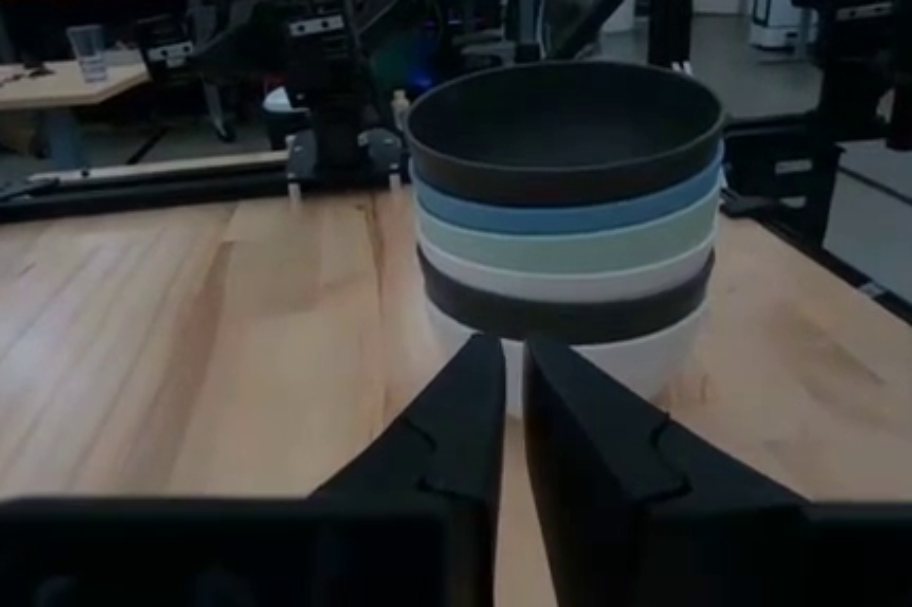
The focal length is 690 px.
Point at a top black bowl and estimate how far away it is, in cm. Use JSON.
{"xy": [576, 132], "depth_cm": 38.5}
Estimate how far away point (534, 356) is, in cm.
9.4
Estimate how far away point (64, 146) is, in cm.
221.9
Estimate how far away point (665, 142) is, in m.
0.354
